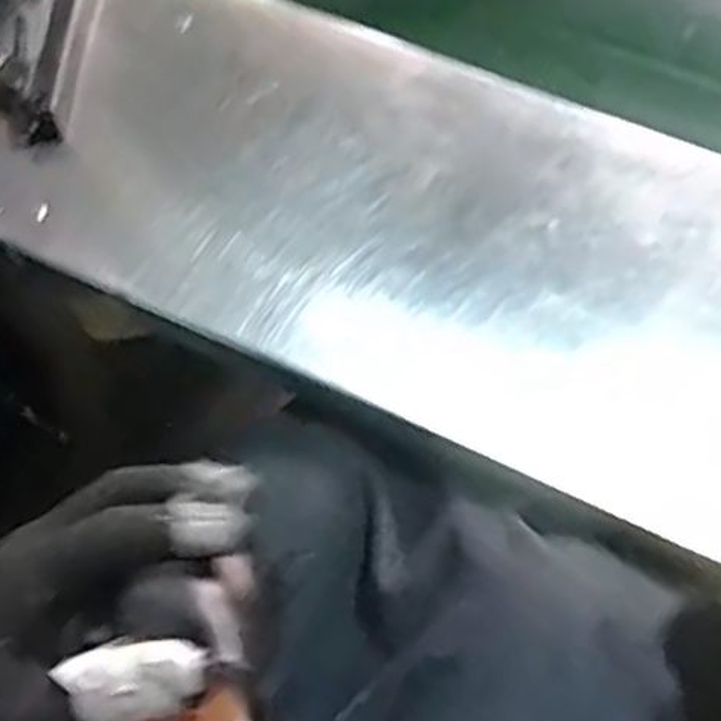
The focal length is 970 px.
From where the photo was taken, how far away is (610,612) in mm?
427

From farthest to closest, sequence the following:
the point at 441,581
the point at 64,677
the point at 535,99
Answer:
1. the point at 535,99
2. the point at 441,581
3. the point at 64,677

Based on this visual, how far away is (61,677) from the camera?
1.073 feet

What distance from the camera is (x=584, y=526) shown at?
0.480m

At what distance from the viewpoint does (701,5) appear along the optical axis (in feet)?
2.087

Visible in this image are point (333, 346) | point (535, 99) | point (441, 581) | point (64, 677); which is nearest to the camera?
point (64, 677)

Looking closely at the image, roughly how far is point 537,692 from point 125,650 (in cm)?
19.5

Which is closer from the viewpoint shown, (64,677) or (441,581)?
(64,677)

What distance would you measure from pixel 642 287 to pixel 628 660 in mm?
197

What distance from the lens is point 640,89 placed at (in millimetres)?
622

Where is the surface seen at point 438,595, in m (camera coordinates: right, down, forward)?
(0.036, 0.109, 0.449)

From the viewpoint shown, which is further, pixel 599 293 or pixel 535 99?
pixel 535 99

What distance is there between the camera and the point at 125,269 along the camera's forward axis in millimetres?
539

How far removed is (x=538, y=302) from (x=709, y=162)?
0.451 feet

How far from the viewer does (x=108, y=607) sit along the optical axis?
337 mm

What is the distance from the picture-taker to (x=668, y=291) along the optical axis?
1.684ft

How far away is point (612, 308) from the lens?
20.18 inches

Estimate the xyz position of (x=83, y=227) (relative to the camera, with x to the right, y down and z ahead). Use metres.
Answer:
(-0.157, -0.075, 0.555)

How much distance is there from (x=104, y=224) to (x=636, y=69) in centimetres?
35.1

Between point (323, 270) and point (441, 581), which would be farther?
point (323, 270)

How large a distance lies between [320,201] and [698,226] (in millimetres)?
211

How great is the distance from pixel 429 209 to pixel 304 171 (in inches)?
3.01

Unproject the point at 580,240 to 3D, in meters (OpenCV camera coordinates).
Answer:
(0.121, -0.066, 0.532)
